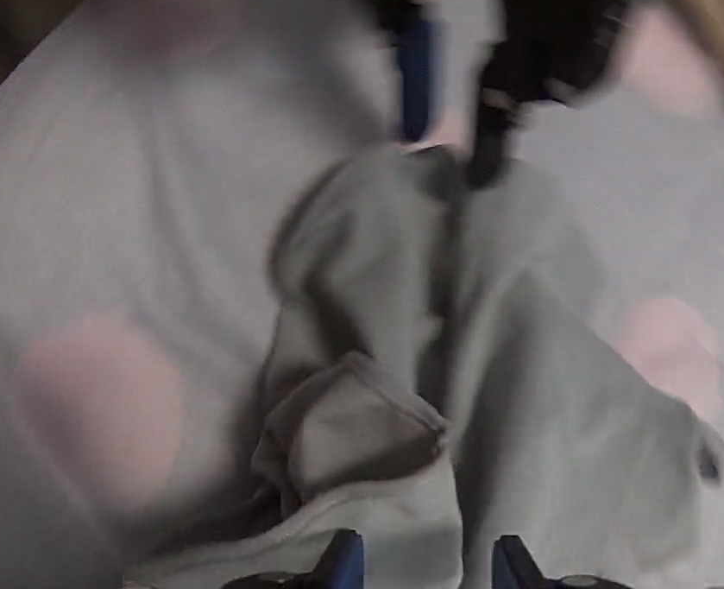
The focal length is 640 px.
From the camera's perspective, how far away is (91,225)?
0.233 m

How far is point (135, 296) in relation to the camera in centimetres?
23.3

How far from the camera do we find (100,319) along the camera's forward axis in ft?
0.748

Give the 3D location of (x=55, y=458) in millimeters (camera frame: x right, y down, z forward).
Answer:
(-113, 55, 213)

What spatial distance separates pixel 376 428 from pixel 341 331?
0.221 feet

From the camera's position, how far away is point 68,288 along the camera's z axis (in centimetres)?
22.7

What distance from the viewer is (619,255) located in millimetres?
299

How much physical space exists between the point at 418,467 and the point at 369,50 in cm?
19.4

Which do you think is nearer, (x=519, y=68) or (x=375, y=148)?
(x=519, y=68)

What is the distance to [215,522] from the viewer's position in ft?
0.732

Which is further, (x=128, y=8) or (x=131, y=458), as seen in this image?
(x=128, y=8)

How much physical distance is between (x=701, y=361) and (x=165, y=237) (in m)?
0.265

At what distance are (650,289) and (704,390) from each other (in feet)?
0.205

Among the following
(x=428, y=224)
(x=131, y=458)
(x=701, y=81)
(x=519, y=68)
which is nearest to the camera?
(x=519, y=68)

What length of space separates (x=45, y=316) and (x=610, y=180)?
0.262m

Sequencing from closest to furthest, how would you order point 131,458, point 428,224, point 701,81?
point 131,458 < point 428,224 < point 701,81

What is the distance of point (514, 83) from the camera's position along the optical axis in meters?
0.173

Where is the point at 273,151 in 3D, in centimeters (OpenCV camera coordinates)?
(-3.6, -5.8, 25.9)

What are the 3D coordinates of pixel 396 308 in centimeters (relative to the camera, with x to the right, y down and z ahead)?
(1.2, 0.5, 22.8)

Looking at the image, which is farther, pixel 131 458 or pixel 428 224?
pixel 428 224

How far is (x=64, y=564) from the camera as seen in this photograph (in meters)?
0.206

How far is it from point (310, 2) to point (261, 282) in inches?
5.28

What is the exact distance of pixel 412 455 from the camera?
6.62 inches
